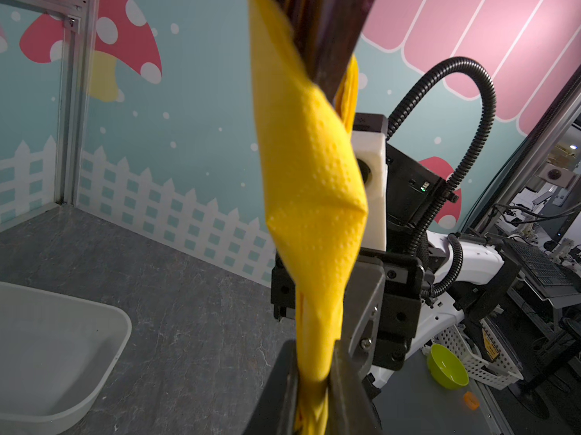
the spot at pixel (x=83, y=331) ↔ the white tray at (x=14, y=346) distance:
8 centimeters.
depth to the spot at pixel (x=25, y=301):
46 centimeters.
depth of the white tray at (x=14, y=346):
45 centimeters.
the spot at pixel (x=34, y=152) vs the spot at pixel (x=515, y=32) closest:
The spot at pixel (x=515, y=32).
